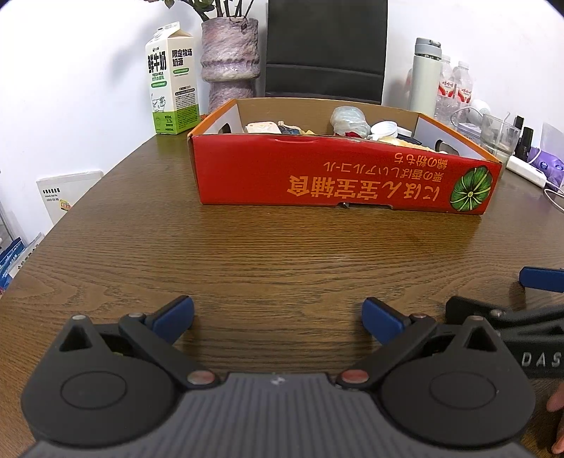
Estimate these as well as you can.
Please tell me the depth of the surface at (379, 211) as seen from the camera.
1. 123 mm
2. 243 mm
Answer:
2. 243 mm
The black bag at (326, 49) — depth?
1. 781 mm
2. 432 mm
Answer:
2. 432 mm
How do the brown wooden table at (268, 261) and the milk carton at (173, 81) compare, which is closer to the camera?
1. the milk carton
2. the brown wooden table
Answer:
2. the brown wooden table
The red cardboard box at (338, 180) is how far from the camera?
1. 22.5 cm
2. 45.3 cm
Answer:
1. 22.5 cm
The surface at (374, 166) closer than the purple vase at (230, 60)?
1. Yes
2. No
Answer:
1. Yes
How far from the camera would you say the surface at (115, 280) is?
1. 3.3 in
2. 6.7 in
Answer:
2. 6.7 in
